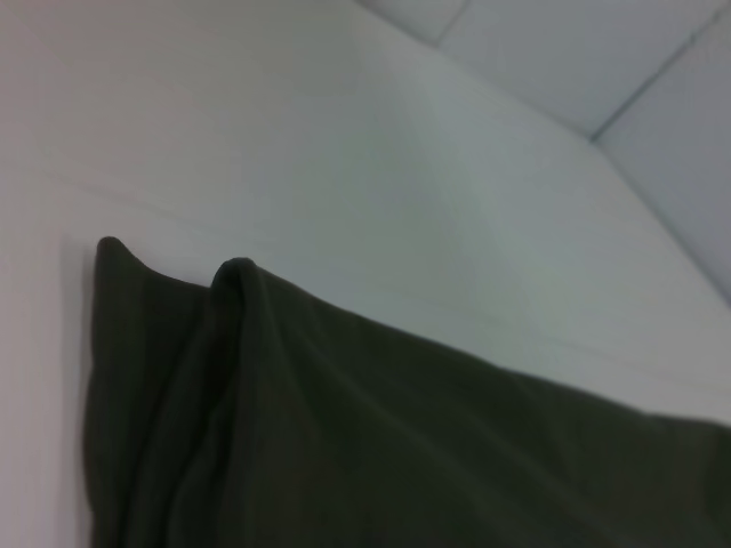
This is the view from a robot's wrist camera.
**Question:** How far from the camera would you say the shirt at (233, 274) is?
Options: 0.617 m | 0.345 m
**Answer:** 0.345 m

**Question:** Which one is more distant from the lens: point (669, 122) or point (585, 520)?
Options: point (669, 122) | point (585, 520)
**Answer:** point (669, 122)

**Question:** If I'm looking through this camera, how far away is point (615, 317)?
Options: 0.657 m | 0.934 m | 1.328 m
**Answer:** 0.657 m

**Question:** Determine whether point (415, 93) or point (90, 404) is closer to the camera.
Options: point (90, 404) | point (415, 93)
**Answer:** point (90, 404)

